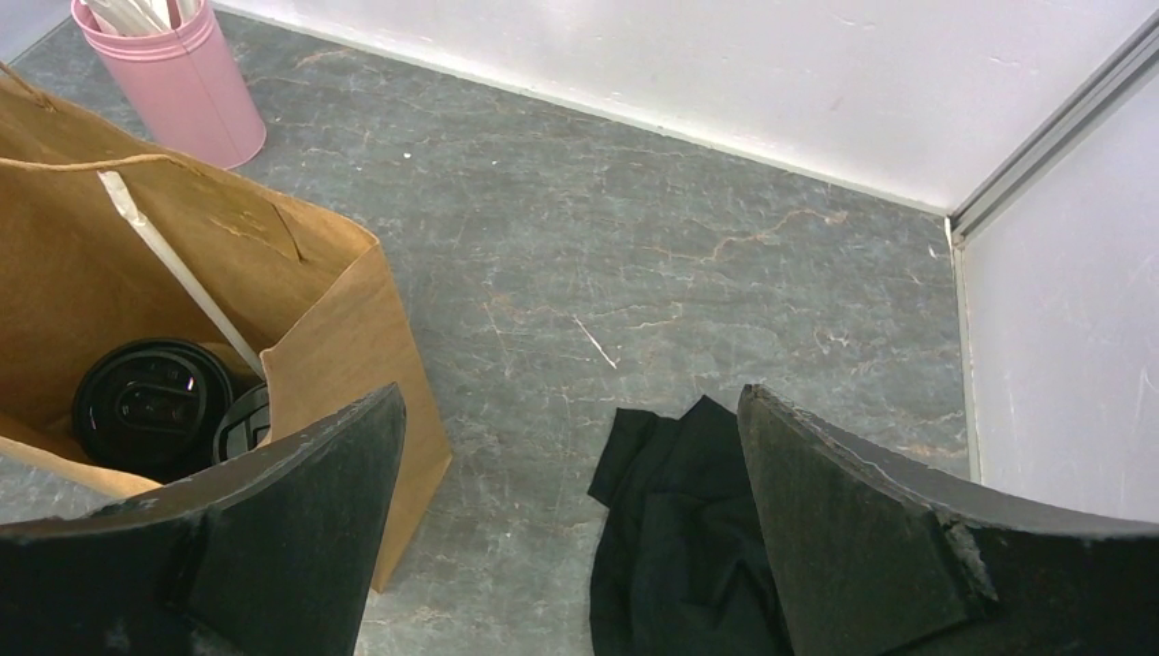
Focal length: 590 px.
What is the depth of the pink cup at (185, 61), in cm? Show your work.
Physical size ≈ 10.7 cm
Endpoints: (130, 100), (223, 36)
Size in the image = sqrt((223 - 130)^2 + (100 - 36)^2) = 113 px
Distance = focal length * physical size / size in the image = 590 * 10.7 / 113 = 55.9 cm
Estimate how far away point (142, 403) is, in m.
0.355
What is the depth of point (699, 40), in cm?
65.5
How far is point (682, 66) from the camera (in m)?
0.686
